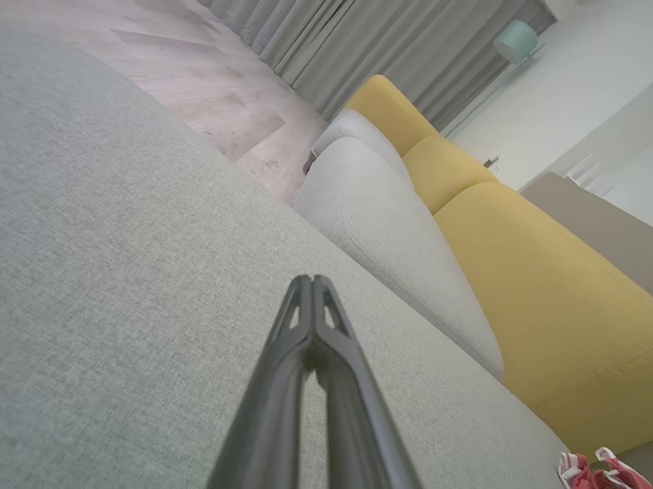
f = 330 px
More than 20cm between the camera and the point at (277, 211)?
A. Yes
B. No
A.

